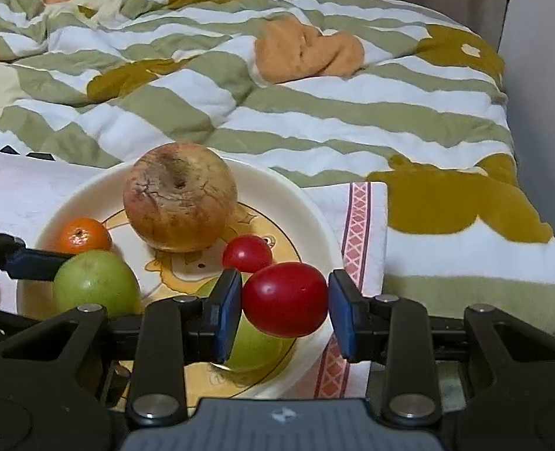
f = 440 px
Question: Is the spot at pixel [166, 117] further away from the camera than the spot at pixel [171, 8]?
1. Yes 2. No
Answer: 2. No

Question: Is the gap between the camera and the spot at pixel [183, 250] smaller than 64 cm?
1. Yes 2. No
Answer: 1. Yes

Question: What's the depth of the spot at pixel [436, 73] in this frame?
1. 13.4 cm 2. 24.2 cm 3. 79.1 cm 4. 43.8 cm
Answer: 3. 79.1 cm

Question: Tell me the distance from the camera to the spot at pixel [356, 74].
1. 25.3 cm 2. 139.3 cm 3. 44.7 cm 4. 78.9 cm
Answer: 4. 78.9 cm

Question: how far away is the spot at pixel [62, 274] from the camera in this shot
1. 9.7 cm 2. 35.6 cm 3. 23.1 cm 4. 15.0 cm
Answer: 3. 23.1 cm

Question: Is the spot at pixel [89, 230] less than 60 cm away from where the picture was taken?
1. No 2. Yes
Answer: 2. Yes

